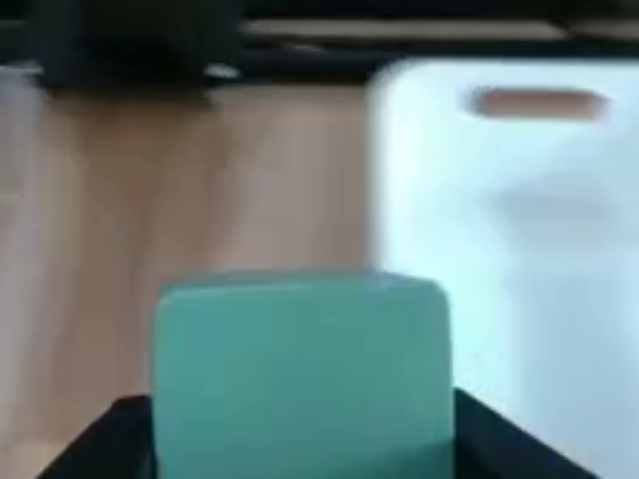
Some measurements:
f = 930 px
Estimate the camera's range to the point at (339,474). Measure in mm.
94 millimetres
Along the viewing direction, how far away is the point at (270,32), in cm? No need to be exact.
54 centimetres
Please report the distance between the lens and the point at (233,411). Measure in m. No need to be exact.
0.09 metres
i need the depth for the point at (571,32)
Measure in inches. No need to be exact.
21 inches
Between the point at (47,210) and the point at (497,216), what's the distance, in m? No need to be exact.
0.22 metres
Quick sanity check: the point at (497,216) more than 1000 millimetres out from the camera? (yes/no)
No
